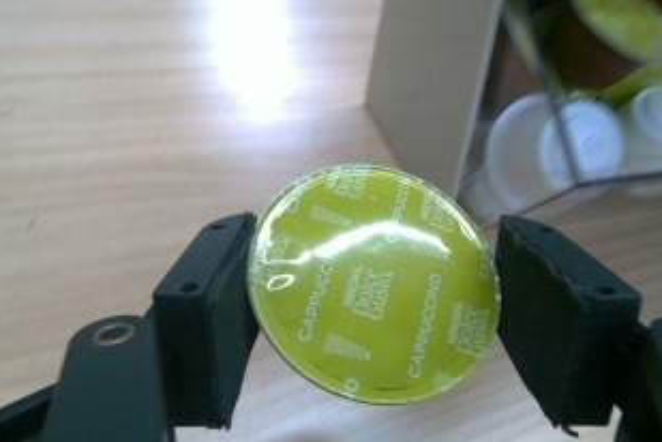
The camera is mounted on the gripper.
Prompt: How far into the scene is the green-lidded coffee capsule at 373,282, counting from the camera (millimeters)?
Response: Approximately 95 mm.

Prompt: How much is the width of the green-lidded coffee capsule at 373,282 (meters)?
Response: 0.051 m or so.

